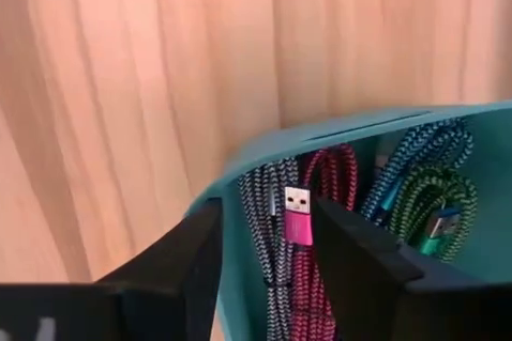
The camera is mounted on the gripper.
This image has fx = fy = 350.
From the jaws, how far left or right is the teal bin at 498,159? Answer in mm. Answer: right 109 mm
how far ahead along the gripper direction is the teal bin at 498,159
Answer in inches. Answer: approx. 2.1 in
